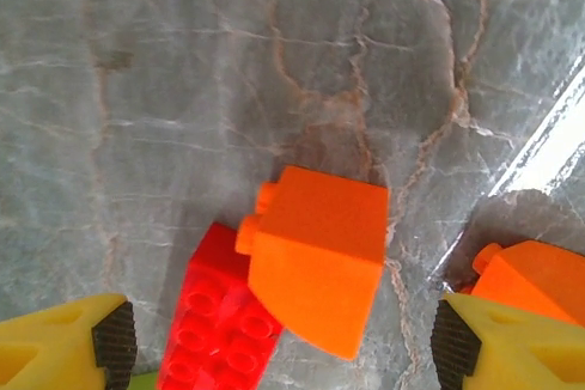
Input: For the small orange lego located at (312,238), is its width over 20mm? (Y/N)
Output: Y
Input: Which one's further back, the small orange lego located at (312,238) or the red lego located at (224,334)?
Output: red lego
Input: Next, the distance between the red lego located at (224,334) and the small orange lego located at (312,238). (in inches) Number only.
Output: 2.1
